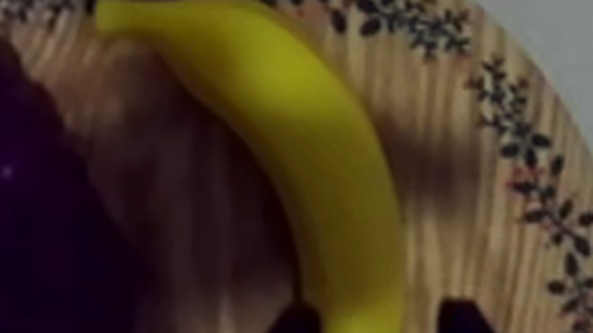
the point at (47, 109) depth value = 21.9 centimetres
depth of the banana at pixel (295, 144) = 20.7 centimetres
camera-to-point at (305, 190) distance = 21.0 centimetres
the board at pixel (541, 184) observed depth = 25.1 centimetres
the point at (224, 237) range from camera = 23.6 centimetres
